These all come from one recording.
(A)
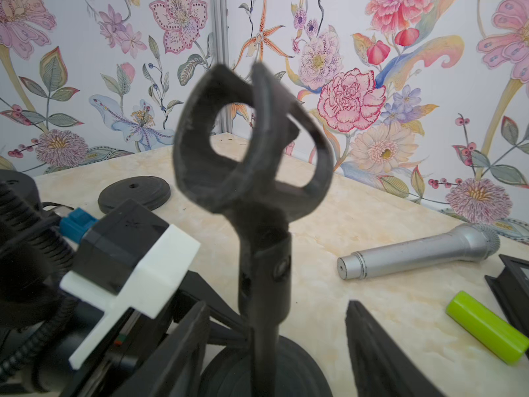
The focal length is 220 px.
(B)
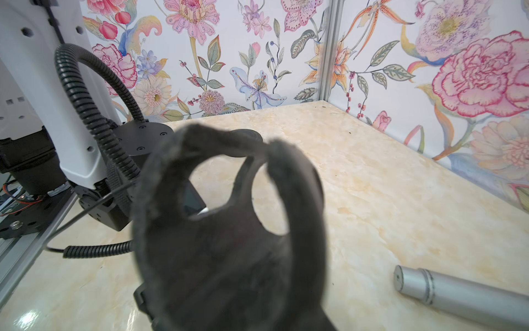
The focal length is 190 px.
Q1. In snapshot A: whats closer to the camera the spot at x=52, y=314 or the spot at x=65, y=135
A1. The spot at x=52, y=314.

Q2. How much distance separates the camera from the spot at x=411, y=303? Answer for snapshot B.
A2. 7.9 in.

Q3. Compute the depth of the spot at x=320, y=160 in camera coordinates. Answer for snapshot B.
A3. 16.3 in.

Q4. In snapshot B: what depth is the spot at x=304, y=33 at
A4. 25.2 in.

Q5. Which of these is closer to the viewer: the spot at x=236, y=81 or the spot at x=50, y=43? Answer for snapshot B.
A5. The spot at x=50, y=43.

